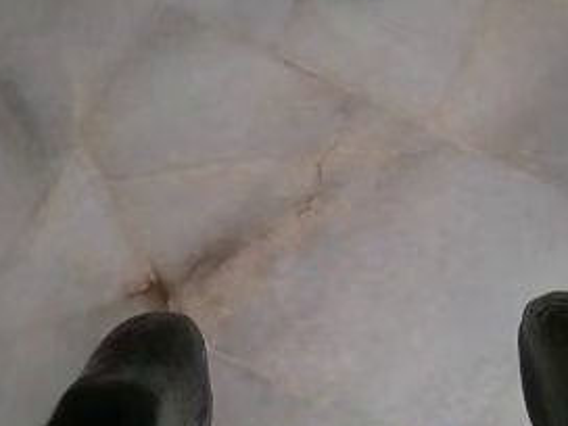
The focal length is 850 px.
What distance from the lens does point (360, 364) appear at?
66.5cm

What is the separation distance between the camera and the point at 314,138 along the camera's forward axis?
2.340ft

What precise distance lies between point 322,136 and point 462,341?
0.203m

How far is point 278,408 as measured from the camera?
0.661m

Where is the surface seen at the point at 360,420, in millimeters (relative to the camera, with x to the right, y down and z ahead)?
(60, 163, 654)

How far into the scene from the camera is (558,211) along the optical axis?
0.689 m

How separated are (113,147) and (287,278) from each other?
0.187 metres

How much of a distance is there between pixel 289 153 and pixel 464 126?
0.148m

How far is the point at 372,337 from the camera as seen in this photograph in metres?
0.670

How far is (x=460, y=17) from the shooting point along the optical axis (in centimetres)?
73.1

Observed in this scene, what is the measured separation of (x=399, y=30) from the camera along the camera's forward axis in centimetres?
73.1

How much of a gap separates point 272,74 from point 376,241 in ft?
0.557

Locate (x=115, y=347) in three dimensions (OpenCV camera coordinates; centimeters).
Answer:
(-1.9, 1.5, 9.6)

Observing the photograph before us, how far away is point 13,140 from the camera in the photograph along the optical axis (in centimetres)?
73.2

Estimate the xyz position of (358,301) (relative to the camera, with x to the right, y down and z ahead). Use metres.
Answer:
(0.060, 0.072, 0.678)

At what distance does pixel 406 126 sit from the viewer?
711 mm

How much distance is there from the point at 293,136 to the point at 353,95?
63 mm

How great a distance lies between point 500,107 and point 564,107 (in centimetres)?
5.4
